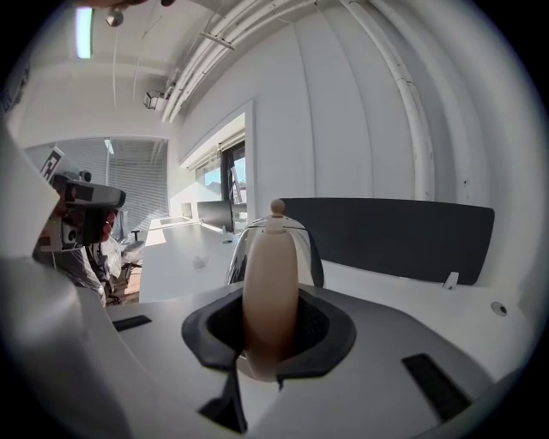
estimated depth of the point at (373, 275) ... 14.2 inches
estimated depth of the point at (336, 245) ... 17.5 inches
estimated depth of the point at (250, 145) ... 37.1 inches
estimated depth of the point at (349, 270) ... 16.3 inches
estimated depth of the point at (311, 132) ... 26.5 inches
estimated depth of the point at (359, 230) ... 14.9 inches
